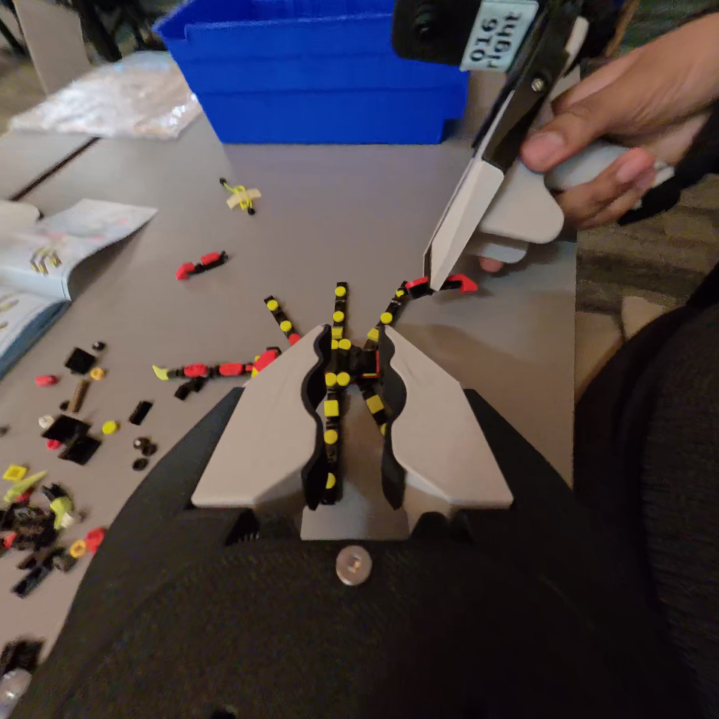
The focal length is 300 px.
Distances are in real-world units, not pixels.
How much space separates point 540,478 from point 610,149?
20.3 cm

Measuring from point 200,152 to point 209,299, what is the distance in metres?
0.241

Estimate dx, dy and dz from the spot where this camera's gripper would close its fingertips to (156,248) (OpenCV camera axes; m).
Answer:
(-0.192, -0.090, 0.133)

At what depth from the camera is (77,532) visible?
0.171 m

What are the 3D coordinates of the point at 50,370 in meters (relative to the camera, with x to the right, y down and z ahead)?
(-0.232, 0.008, 0.227)

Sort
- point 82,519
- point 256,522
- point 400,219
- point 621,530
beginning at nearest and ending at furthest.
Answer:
point 256,522 < point 621,530 < point 82,519 < point 400,219

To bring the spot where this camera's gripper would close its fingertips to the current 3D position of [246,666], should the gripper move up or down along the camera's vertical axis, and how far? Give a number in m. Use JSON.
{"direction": "down", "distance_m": 0.055}

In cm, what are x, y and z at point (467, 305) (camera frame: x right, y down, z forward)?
(8.0, -4.0, 22.4)

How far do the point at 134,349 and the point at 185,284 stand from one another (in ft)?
0.225

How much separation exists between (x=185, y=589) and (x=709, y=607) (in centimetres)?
17.6

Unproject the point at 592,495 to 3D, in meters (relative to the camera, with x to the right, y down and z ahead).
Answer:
(0.123, 0.072, 0.160)

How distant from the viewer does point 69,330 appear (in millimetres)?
245

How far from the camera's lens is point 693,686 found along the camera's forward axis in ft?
0.356

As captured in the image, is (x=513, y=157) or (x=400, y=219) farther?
(x=400, y=219)

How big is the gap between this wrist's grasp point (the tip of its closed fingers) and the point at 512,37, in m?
0.204

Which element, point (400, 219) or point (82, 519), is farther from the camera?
point (400, 219)

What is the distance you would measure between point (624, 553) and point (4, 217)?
1.939ft

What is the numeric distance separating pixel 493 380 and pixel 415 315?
0.071 metres

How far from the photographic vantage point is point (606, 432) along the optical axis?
173 mm

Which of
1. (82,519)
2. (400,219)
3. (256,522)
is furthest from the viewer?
(400,219)

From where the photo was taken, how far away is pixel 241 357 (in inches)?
8.61

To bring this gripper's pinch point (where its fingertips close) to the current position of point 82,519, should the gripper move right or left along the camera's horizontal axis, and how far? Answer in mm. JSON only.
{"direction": "left", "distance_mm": 160}

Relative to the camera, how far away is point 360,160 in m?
0.329

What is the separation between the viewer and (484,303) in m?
0.224

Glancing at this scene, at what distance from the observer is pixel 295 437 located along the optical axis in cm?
7.8

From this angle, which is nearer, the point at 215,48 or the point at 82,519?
the point at 82,519

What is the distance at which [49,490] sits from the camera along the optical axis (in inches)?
6.98
